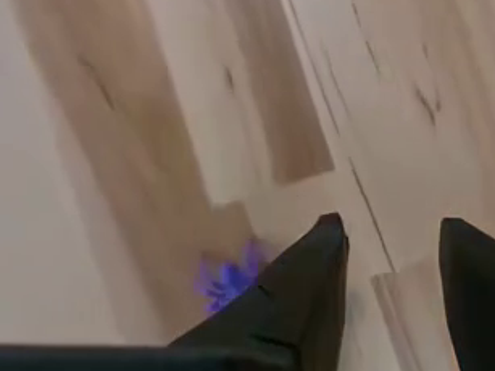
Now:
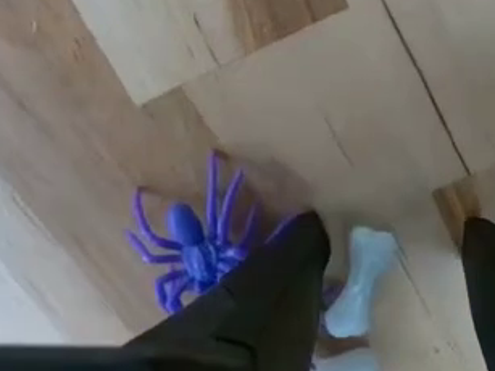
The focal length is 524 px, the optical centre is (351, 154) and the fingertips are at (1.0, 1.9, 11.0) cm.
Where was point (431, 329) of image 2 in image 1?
out of view
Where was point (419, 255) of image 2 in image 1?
[361, 326]
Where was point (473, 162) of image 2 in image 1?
[396, 262]
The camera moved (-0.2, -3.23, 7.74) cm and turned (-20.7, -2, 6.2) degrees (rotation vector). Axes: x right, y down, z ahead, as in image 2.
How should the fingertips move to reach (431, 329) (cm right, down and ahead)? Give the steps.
In image 1: out of view, so can't triangulate
Depth by eye ≈ 11.8 cm
Right of the camera = (x - centre x) × depth / focal length = (431 - 351) × 11.8 / 524 = 1.8 cm
Down from the camera = (y - centre y) × depth / focal length = (329 - 154) × 11.8 / 524 = 3.9 cm
From the fingertips = (right, down, depth) - fingertips = (1.8, 3.9, 11.8) - (1.0, 1.9, 11.0) = (0.8, 2.0, 0.8) cm
Between the fingers? no
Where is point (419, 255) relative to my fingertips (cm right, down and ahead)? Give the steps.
In image 1: (361, 326)
Lens distortion: small
Without the rotation = (361, 326) rotated by (20.7, 2, -6.2) degrees = (386, 128)
Disparity in y = 128 - 255 = -127 px
Pixels from centre = 128 - 154 = -26 px
Depth = (focal length × move down - pixels from centre × move ahead) / disparity = (524 × (-3.23) - (-26) × 7.74) / (-127) = (-1692.52 - (-201.24)) / (-127) = -1491.28 / (-127) = 11.7 cm
Right of the camera = (x - centre x) × depth / focal length = (419 - 351) × 11.7 / 524 = 1.5 cm
Down from the camera = (y - centre y) × depth / focal length = (255 - 154) × 11.7 / 524 = 2.3 cm
From the fingertips = (right, down, depth) - fingertips = (1.5, 2.3, 11.7) - (1.0, 1.9, 11.0) = (0.5, 0.4, 0.7) cm
Between the fingers? maybe
